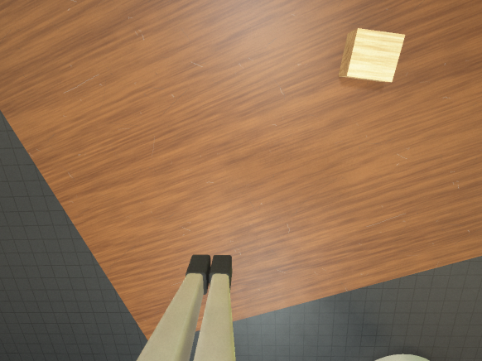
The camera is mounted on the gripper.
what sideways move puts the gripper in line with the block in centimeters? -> About 9.0 cm right.
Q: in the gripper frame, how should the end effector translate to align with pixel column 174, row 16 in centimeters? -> Adjust 3.6 cm left and 11.6 cm up.
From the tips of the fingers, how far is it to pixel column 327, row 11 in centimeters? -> About 18.0 cm.
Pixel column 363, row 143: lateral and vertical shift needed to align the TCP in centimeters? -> It needs 10.1 cm right and 3.2 cm up.
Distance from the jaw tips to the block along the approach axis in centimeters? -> It's 9.2 cm.
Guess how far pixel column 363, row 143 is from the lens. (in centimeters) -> 23.2 cm, roughly.
